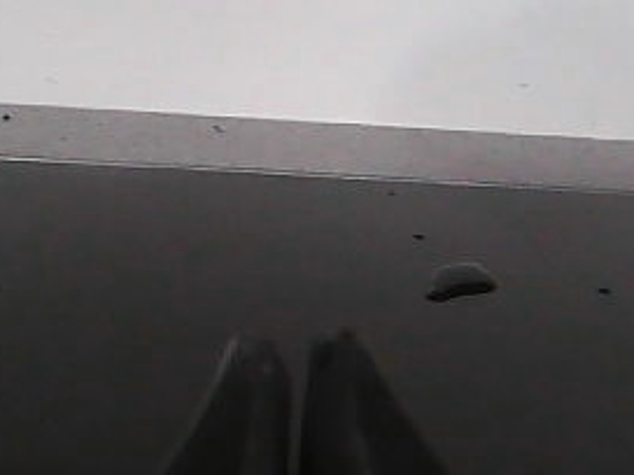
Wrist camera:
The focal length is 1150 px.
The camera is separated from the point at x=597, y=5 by 56.6 centimetres.
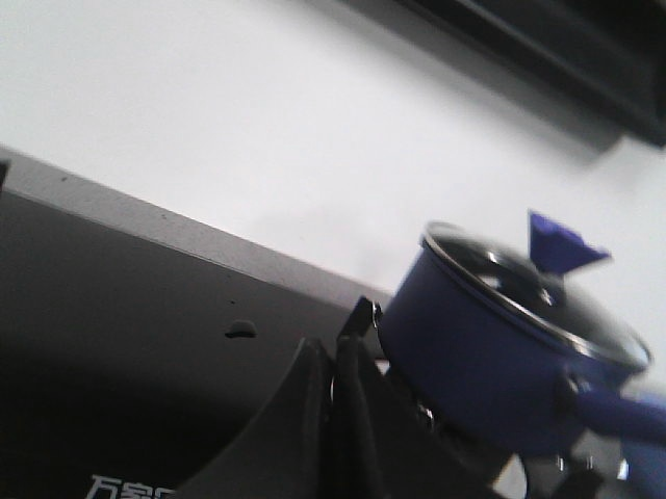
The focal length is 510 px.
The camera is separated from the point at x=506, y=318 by 29.1 centimetres.
